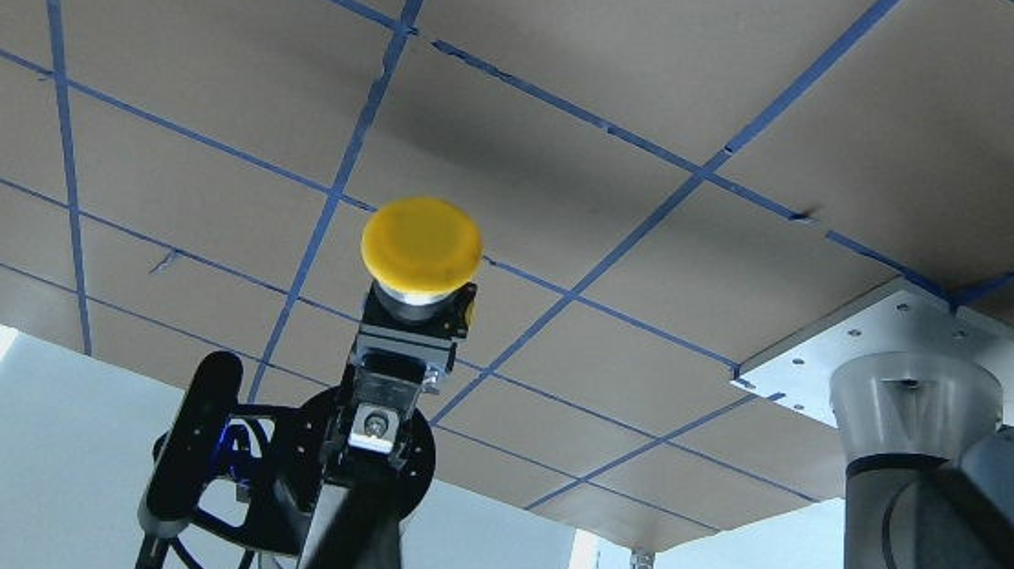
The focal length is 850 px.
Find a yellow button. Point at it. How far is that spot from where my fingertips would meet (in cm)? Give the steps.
Where the fingertips would meet: pixel (652, 493), depth ≈ 16.0 cm
Yellow button: pixel (421, 242), depth ≈ 45.1 cm
Forward = object depth - fingertip depth = 45.1 - 16.0 = 29.1 cm
Right of the fingertips ≈ -10.1 cm
Down from the fingertips ≈ -2.8 cm
Distance = √(forward² + right² + down²) = √(29.1² + (-10.1)² + (-2.8)²) = 30.9 cm
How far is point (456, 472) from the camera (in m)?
1.341
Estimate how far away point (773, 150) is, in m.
0.599
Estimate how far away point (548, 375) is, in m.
0.980
